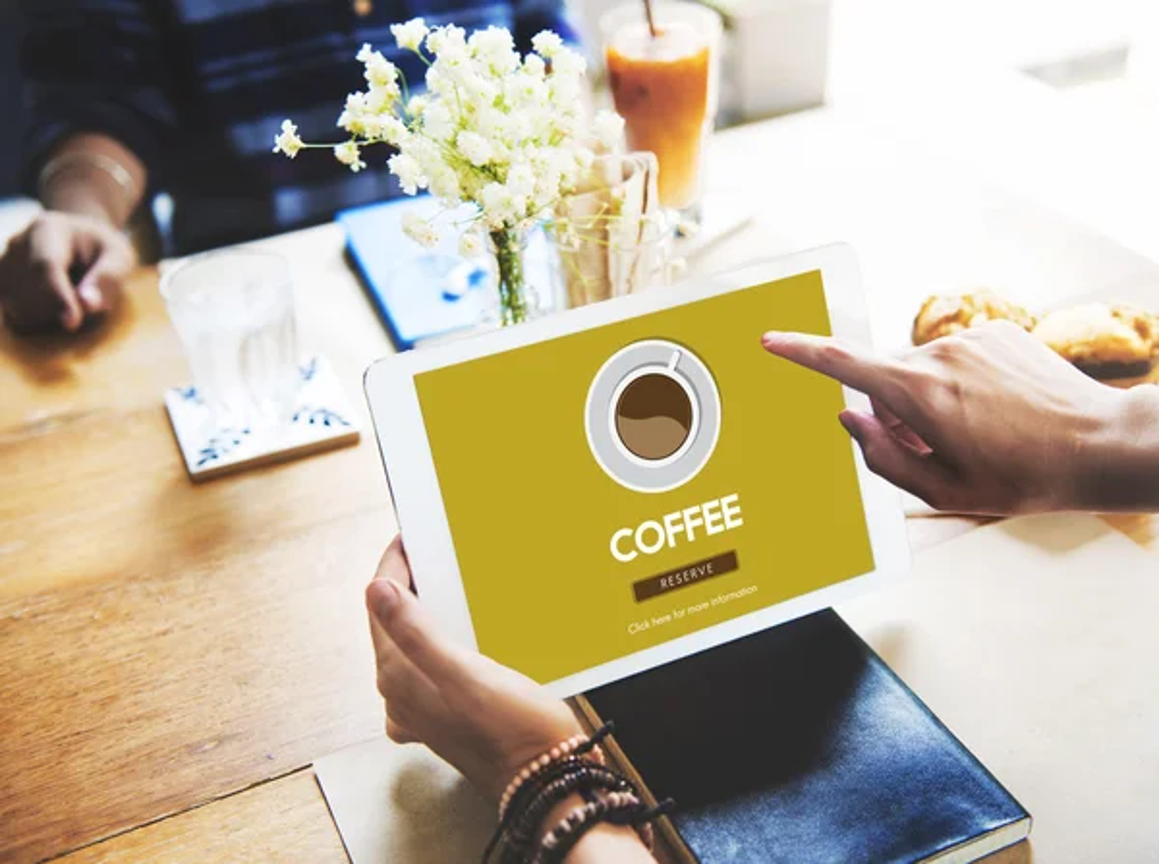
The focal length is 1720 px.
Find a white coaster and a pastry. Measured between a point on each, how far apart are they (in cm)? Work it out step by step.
White coaster: pixel (263, 443), depth ~ 96.7 cm
Pastry: pixel (964, 314), depth ~ 97.4 cm
Gap across the image ~ 40.2 cm
Depth gap = 97.4 - 96.7 = 0.7 cm
Total distance = sqrt(gap across the image**2 + depth gap**2) = sqrt(40.2**2 + 0.7**2) = 40.2 cm
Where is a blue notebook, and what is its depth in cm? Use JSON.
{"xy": [425, 273], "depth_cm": 110.2}
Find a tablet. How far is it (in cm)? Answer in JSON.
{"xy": [636, 474], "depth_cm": 78.8}
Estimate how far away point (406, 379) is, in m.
0.769
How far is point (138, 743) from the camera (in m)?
0.806
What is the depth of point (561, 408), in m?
0.782
